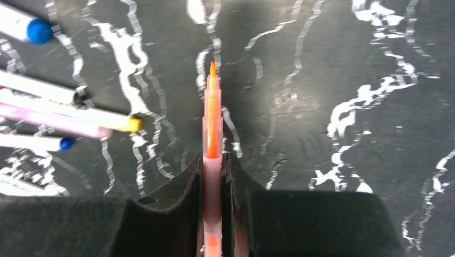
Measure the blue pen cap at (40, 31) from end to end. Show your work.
True span ≈ 1.5 cm
Edges: (40, 19), (40, 44)
Span in pixels = 44 - 19 = 25 px
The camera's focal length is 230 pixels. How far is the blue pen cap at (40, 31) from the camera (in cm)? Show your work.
Distance = focal length * true span / span in pixels = 230 * 1.5 / 25 = 13.8 cm
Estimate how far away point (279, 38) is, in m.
0.14
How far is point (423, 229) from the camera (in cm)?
20.4
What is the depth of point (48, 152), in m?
0.19
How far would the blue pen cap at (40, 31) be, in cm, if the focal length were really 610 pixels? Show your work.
Distance = focal length * true span / span in pixels = 610 * 1.5 / 25 = 36.6 cm
